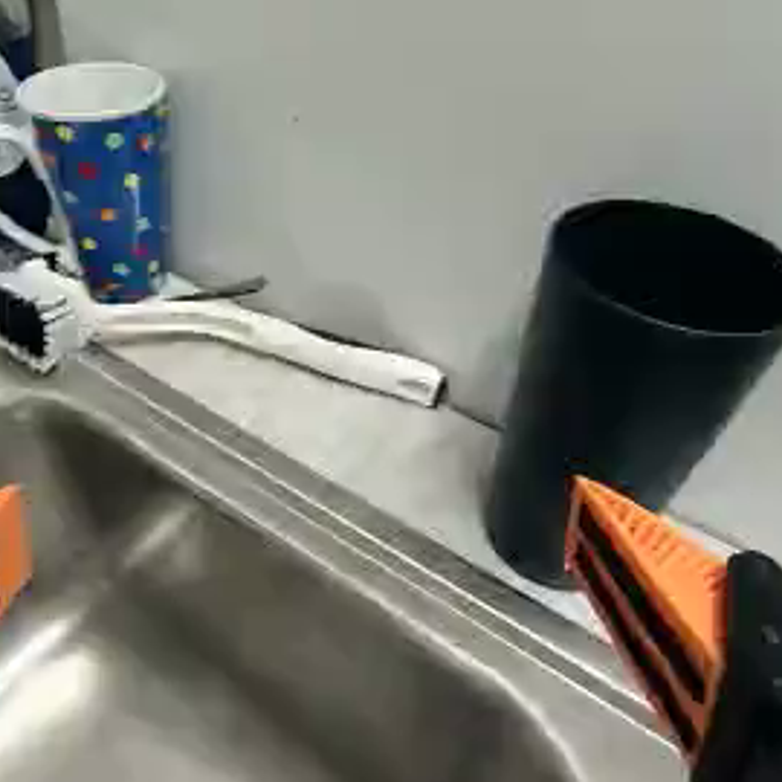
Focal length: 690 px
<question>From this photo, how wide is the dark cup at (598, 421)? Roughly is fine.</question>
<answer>81mm</answer>
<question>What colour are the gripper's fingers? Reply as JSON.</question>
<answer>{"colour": "orange"}</answer>
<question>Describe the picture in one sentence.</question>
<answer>Orange gripper fingers are near a dark cylindrical container beside a metal sink, with a white-handled brush and a blue patterned cup further along the counter.</answer>
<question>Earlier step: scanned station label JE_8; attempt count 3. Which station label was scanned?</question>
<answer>The scanned station label was JE_8.</answer>
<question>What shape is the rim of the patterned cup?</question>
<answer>Round</answer>
